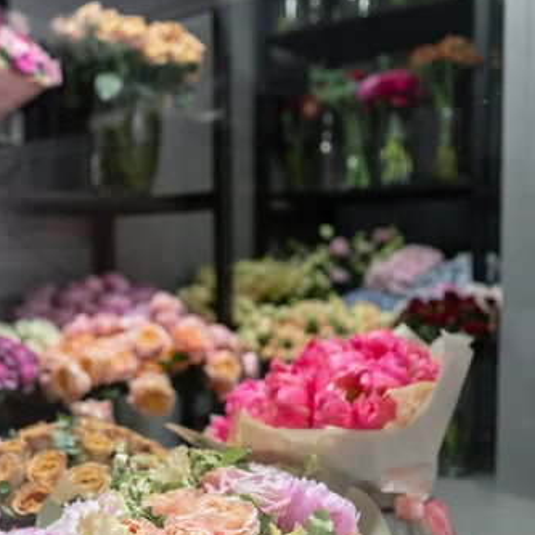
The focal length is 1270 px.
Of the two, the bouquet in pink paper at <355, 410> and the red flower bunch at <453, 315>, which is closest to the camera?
bouquet in pink paper
